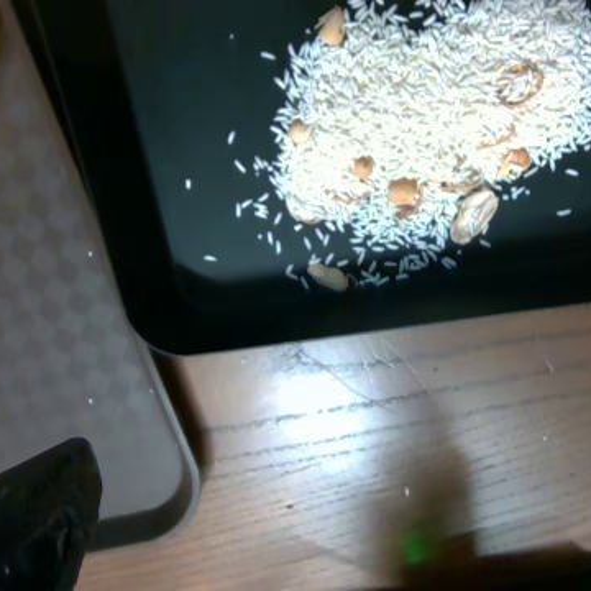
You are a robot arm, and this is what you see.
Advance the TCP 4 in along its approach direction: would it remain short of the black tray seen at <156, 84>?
yes

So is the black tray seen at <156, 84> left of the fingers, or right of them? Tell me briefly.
Should be left.

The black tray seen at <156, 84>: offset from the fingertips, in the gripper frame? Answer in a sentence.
Go 3.6 in to the left, 2.3 in up and 7.4 in forward.

